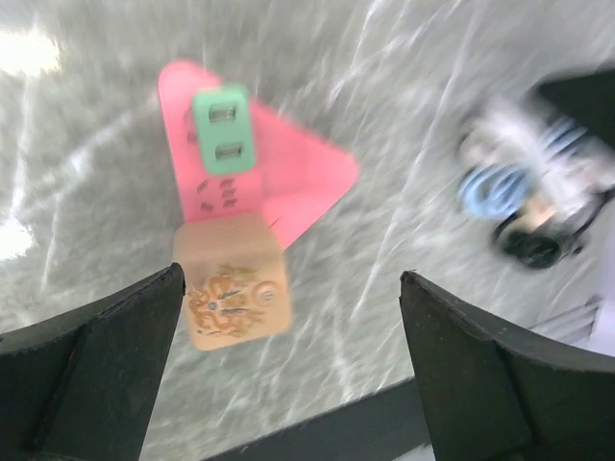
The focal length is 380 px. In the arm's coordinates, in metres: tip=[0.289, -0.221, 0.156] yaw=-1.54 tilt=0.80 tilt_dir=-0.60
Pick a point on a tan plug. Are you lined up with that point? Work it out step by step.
Tan plug: pixel (235, 288)
Where the gripper would land if lowered straight down: (243, 245)
Error right in the image: about -0.007 m
Error up in the image: about -0.022 m
Image right, in the arm's axes = (cos(yaw), sin(yaw)) = (cos(-1.54), sin(-1.54)) = (0.031, -1.000)
Image up, in the arm's axes = (-sin(yaw), cos(yaw)) = (1.000, 0.031)
Move = error right * image right + error up * image up = -0.007 * (0.031, -1.000) + (-0.022) * (1.000, 0.031) = (-0.022, 0.006) m
New position = tip + move = (0.289, -0.221) + (-0.022, 0.006) = (0.267, -0.215) m
Length of the move = sqrt((-0.022)^2 + 0.006^2) = 0.023 m
Lined up (within 0.02 m)? 0.023 >= 0.02, so no
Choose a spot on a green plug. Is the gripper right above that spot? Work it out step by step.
Green plug: pixel (223, 130)
Where the gripper would land if lowered straight down: (243, 245)
Error right in the image: about -0.006 m
Error up in the image: about 0.056 m
Image right, in the arm's axes = (cos(yaw), sin(yaw)) = (cos(-1.54), sin(-1.54)) = (0.031, -1.000)
Image up, in the arm's axes = (-sin(yaw), cos(yaw)) = (1.000, 0.031)
Move = error right * image right + error up * image up = -0.006 * (0.031, -1.000) + 0.056 * (1.000, 0.031) = (0.056, 0.008) m
New position = tip + move = (0.289, -0.221) + (0.056, 0.008) = (0.345, -0.213) m
Length of the move = sqrt(0.056^2 + 0.008^2) = 0.057 m
Lined up (within 0.02 m)? 0.057 >= 0.02, so no
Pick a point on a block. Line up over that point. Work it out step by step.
Block: pixel (299, 178)
Where the gripper would land if lowered straight down: (243, 245)
Error right in the image: about 0.055 m
Error up in the image: about 0.027 m
Image right, in the arm's axes = (cos(yaw), sin(yaw)) = (cos(-1.54), sin(-1.54)) = (0.031, -1.000)
Image up, in the arm's axes = (-sin(yaw), cos(yaw)) = (1.000, 0.031)
Move = error right * image right + error up * image up = 0.055 * (0.031, -1.000) + 0.027 * (1.000, 0.031) = (0.029, -0.054) m
New position = tip + move = (0.289, -0.221) + (0.029, -0.054) = (0.318, -0.275) m
Length of the move = sqrt(0.029^2 + (-0.054)^2) = 0.061 m
Lined up to begin with (within 0.02 m)? 0.061 >= 0.02, so no
